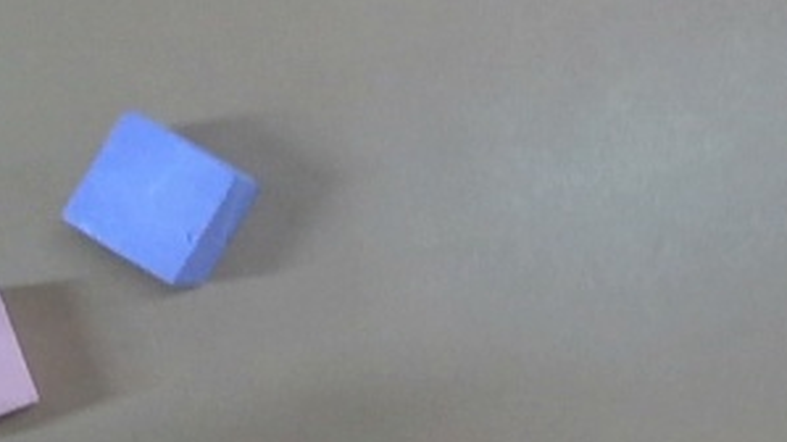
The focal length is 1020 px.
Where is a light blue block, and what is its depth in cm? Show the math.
Location: (159, 198)
Endpoints: (95, 162), (228, 242)
Apparent size = sqrt((228 - 95)^2 + (242 - 162)^2) = 155 px
Physical size ≈ 7.1 cm
Depth = focal length * physical size / apparent size = 1020 * 7.1 / 155 = 46.7 cm
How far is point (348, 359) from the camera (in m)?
0.521
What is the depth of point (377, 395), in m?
0.521
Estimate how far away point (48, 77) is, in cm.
52.1
